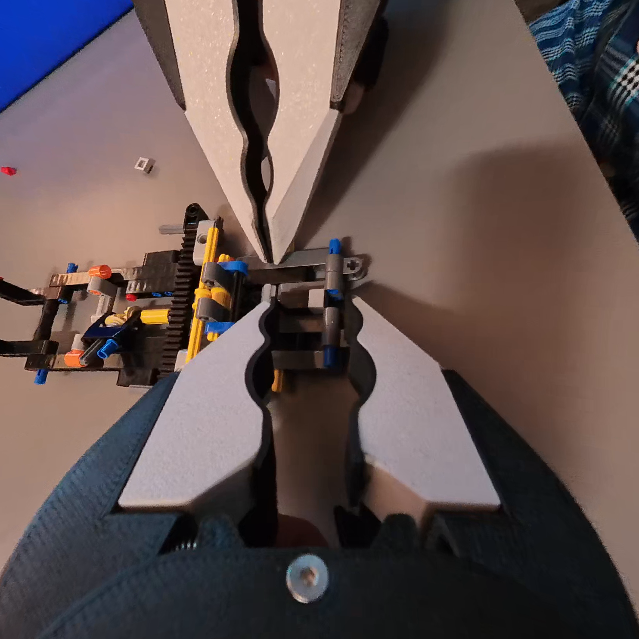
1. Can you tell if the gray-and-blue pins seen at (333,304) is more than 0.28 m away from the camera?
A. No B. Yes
A. No
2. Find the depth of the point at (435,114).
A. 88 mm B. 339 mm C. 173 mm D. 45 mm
C. 173 mm
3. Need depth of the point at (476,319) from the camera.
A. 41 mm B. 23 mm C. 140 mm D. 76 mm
C. 140 mm
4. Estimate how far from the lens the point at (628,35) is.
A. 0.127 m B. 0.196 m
A. 0.127 m
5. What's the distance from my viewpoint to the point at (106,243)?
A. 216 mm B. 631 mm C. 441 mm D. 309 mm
A. 216 mm
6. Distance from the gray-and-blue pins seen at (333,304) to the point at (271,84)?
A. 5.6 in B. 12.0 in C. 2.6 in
A. 5.6 in
